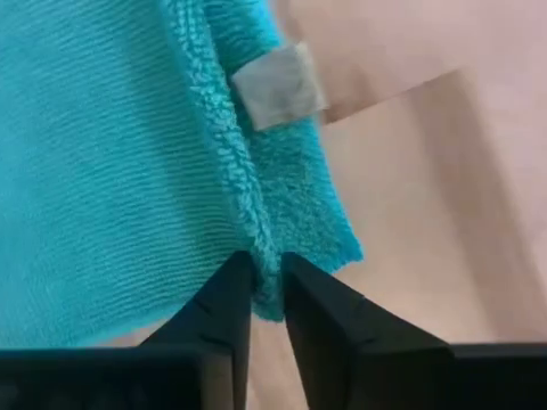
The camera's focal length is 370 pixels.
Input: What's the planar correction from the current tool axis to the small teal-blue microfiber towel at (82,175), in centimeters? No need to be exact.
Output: left 6 cm; up 2 cm
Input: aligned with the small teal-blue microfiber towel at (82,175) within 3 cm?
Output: nope
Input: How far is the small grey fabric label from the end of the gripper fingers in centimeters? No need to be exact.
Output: approximately 5 cm
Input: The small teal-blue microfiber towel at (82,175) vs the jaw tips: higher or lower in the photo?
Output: higher
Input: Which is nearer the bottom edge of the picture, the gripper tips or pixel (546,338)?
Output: pixel (546,338)
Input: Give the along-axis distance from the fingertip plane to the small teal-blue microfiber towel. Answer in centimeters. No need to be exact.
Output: approximately 2 cm
